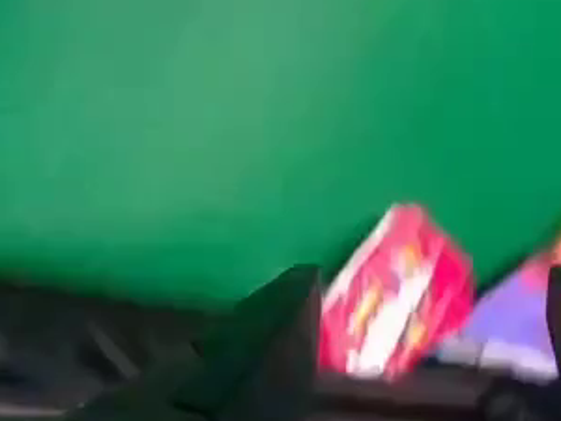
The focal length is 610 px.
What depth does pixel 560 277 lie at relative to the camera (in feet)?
0.30

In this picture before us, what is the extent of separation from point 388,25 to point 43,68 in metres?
0.09

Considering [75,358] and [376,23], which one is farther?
[75,358]

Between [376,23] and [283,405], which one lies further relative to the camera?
[376,23]

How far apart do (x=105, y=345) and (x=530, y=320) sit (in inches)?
7.02

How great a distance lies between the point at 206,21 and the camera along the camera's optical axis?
0.533ft

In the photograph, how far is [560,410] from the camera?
0.29 meters

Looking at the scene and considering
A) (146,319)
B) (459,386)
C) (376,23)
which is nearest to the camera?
(376,23)

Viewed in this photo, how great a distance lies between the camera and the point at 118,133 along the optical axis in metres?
0.19

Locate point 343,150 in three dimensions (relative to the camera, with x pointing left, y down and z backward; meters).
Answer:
(-0.021, -0.020, -0.198)

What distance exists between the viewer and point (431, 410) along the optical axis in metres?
0.32

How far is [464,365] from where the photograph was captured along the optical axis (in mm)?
298

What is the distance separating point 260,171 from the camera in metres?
0.20

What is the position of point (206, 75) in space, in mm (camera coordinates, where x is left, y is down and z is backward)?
(20, -38, -175)

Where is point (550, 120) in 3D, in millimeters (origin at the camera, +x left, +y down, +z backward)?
(-92, -31, -194)

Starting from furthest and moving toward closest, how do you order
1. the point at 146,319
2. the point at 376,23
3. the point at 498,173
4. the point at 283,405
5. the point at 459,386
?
the point at 459,386, the point at 146,319, the point at 498,173, the point at 376,23, the point at 283,405

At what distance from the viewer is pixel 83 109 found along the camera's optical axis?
0.594 feet

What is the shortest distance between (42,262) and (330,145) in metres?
0.11

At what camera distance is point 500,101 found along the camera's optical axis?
187 mm

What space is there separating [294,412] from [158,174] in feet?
0.42

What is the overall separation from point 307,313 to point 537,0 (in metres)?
0.12

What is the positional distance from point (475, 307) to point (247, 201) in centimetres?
11.4

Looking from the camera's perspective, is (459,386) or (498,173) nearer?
(498,173)
